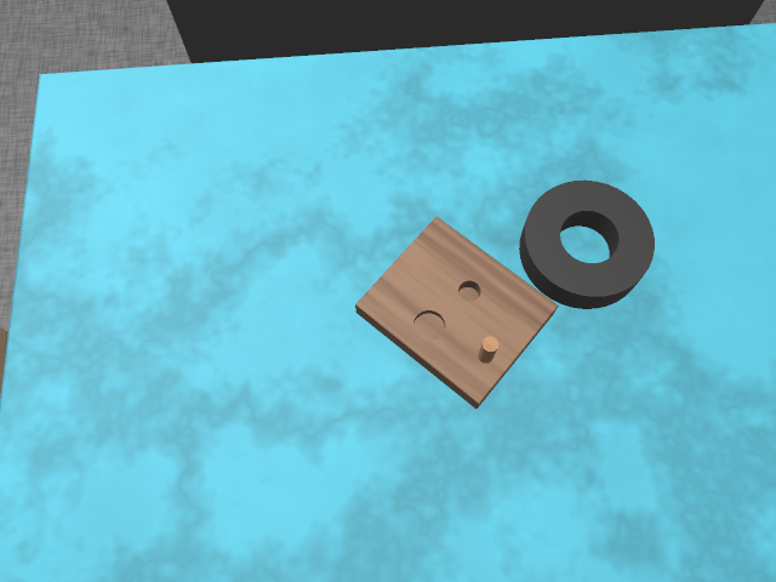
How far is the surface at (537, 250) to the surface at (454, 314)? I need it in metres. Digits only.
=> 0.058
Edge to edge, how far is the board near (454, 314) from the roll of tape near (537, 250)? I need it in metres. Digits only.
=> 0.006
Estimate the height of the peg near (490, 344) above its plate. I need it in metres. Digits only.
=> 0.021
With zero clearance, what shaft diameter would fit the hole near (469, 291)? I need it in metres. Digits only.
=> 0.012
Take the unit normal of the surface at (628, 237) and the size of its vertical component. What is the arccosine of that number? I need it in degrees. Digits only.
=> 0
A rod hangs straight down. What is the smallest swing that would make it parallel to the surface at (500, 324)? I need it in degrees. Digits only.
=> 90
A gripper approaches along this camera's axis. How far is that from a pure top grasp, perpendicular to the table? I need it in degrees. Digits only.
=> 22
